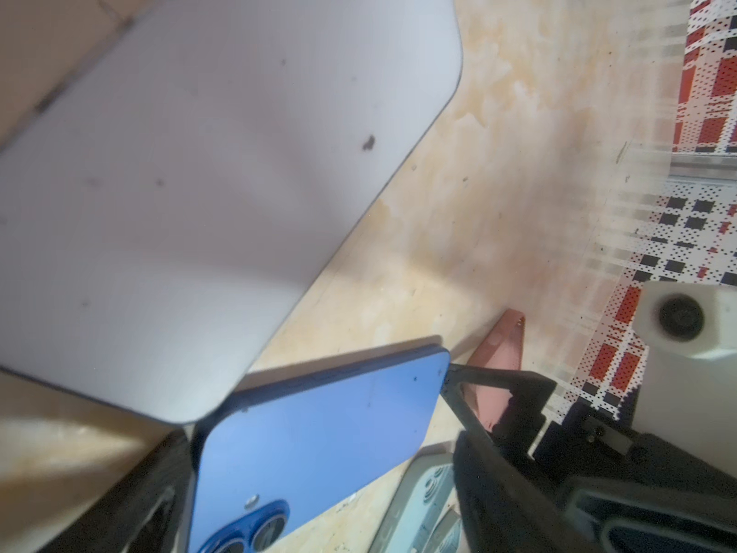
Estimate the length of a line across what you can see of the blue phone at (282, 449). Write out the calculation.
Real size ~ 13.8 cm
Endpoints: (192, 507), (443, 349)
Size in pixels = sqrt((443 - 192)**2 + (507 - 349)**2) = 297 px
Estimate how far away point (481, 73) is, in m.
0.132
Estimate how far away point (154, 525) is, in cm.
8.3
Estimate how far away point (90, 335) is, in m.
0.066
